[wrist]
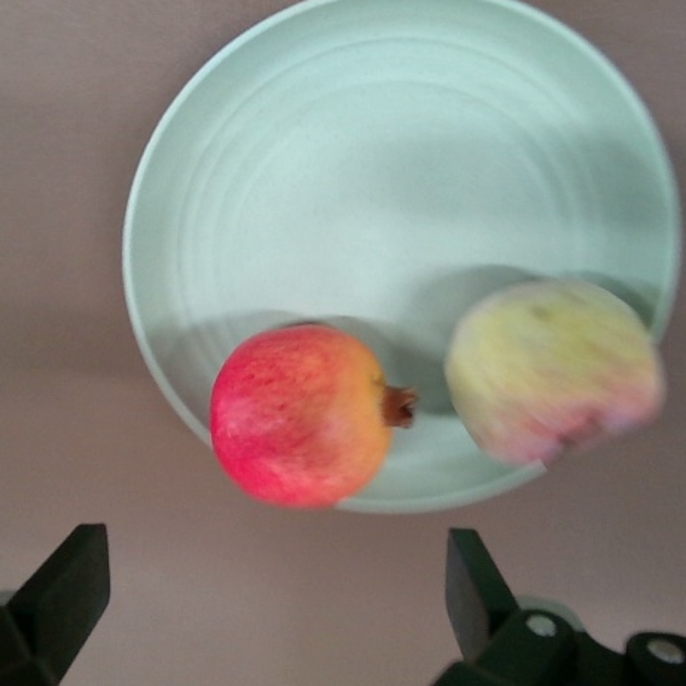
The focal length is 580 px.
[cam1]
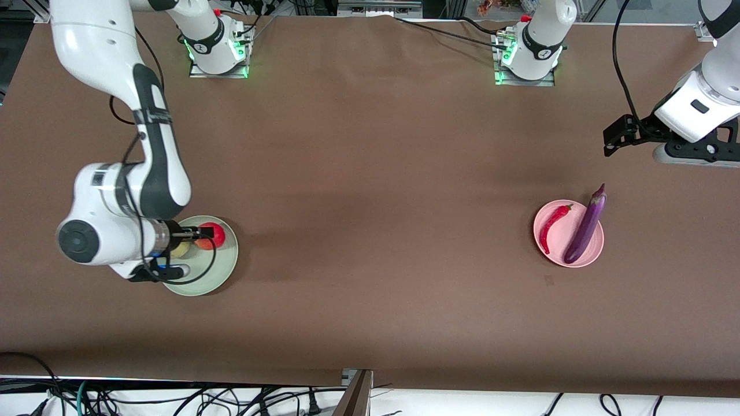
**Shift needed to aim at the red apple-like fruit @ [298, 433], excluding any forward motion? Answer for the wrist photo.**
right by 0.3 cm / up by 1.4 cm

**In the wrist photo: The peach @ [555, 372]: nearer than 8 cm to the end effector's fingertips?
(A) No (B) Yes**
A

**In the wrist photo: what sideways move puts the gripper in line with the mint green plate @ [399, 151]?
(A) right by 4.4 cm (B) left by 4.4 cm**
A

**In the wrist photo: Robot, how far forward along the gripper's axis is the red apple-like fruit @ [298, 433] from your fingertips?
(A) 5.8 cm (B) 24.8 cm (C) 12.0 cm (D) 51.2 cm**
A

